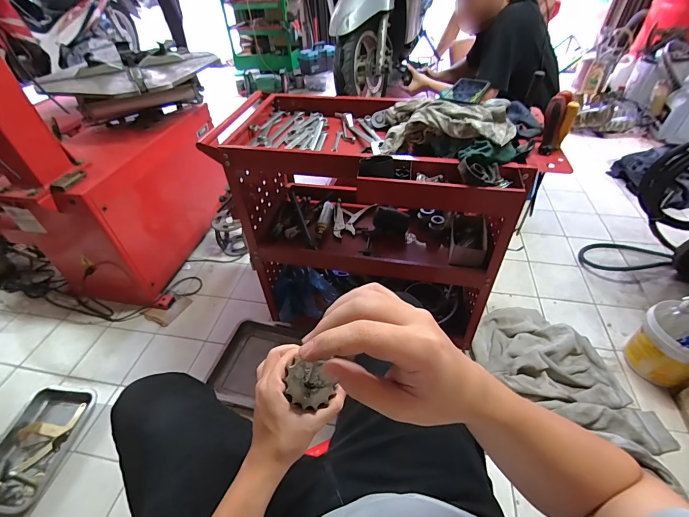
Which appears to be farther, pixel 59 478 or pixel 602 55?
pixel 602 55

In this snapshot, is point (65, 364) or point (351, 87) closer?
point (65, 364)

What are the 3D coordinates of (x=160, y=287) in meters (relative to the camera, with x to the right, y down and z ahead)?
(-0.731, 0.116, 1.337)

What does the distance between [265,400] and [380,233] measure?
2.442 feet

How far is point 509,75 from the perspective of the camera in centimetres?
117.9

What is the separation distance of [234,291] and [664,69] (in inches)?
89.13

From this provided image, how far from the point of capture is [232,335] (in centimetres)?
115.9

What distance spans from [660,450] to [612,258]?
76.3 centimetres

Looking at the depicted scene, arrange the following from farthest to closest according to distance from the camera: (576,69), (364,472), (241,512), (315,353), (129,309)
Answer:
1. (576,69)
2. (129,309)
3. (364,472)
4. (241,512)
5. (315,353)

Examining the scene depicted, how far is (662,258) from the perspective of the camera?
1354 mm

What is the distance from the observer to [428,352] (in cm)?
20.0

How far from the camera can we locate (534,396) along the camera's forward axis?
0.93m

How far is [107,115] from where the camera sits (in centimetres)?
120.8

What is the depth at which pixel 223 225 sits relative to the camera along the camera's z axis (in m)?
1.49

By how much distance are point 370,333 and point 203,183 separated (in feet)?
4.86

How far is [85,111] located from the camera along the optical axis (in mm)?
1204

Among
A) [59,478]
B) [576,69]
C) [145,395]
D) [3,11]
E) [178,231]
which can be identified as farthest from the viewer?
[576,69]

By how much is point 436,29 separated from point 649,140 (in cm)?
140.0

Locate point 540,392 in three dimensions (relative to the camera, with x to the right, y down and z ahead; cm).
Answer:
(53.8, 36.8, 92.5)

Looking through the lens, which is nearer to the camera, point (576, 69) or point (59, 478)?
point (59, 478)

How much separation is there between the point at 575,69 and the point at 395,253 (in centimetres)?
203.8

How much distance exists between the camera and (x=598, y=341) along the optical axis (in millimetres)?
1153

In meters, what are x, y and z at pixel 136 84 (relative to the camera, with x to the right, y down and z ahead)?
(-0.681, -0.571, 1.103)
